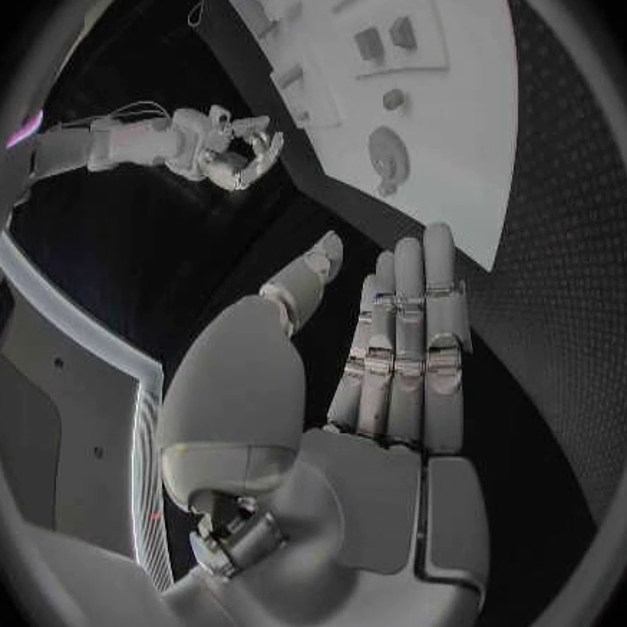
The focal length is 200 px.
- Report the depth value at the point at x=444, y=190. Report lengths in centimetres. No need to be exact. Digits only.
= 17
- The point at x=487, y=279 is how far from the camera in centimetres? No need to be exact. Digits only.
= 18
- Which is nearer to the camera, would you say: the point at x=471, y=214 or the point at x=330, y=95?
= point at x=471, y=214
- What's the camera's distance to the point at x=462, y=241 in centimetres? No need to be exact. Digits only.
= 19
- How far away does the point at x=442, y=182 sit from the point where this was shot in centimetres? No need to be exact. Digits only.
= 16
- What's the z-distance of the point at x=402, y=168 from the camera in centimetres? No need to be exact. Digits only.
= 19
- Q: distance between the point at x=487, y=279 and the point at x=442, y=182 in centimetres? No need to be exact. Digits only.
= 11
